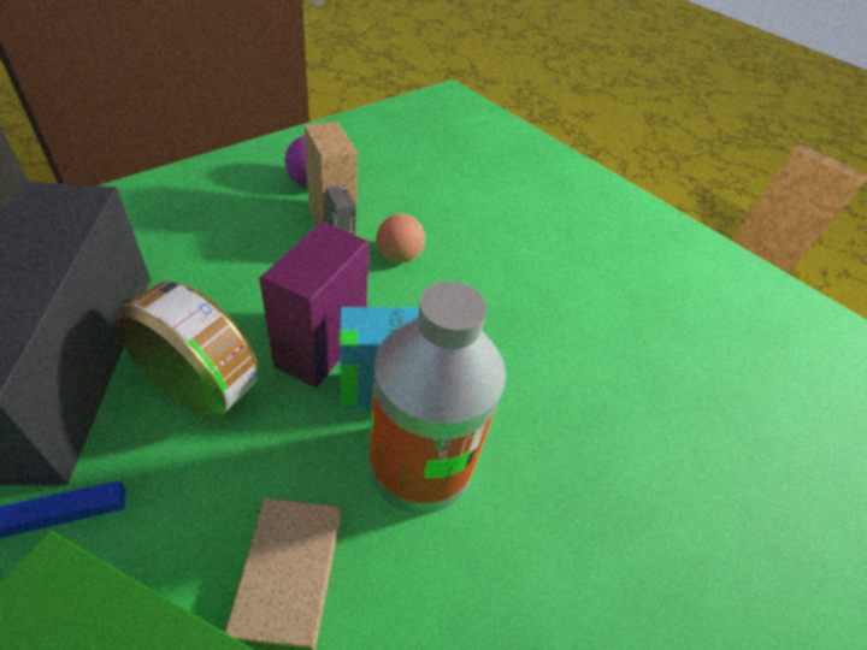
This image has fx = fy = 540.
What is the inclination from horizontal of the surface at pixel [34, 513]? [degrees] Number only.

1

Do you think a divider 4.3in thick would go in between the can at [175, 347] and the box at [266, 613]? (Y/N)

N

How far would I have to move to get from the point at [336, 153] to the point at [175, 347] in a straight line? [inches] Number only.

8.1

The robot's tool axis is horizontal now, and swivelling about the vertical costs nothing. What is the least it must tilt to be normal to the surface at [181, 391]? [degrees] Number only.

0

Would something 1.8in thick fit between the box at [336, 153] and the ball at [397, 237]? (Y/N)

N

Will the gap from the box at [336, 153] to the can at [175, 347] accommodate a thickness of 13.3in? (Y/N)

N

